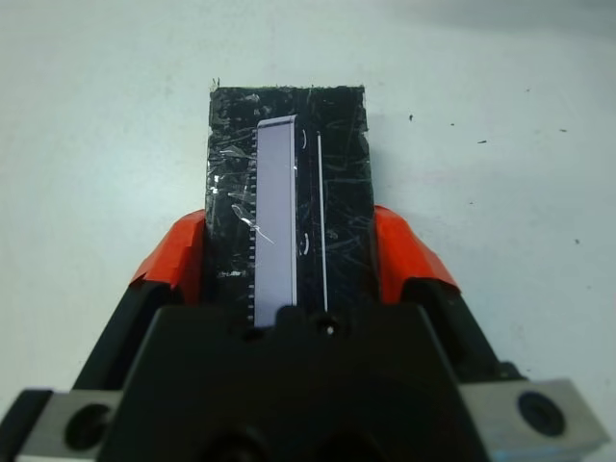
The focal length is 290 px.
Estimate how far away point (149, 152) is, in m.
0.13
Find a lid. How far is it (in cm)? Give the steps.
Pixel: (290, 184)
Edge pixels: (206, 208), (372, 199)
Span in the image = sqrt((372 - 206)^2 + (208 - 199)^2) = 166 px
Physical span: about 6.1 cm
Depth = focal length * physical span / span in the image = 290 * 6.1 / 166 = 10.7 cm
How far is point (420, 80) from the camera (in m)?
0.13
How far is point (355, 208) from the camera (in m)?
0.10
